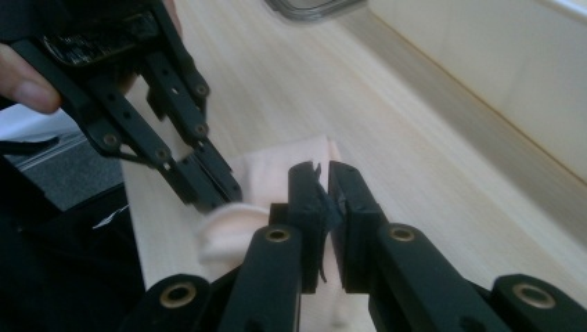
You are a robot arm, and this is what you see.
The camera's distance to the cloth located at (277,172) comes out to 193 millimetres.
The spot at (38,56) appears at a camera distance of 126 millimetres.
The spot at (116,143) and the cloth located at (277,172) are 91 millimetres apart.
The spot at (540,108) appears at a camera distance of 161 millimetres.
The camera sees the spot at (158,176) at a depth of 211 millimetres.
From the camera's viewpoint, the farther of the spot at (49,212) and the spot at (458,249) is the spot at (49,212).
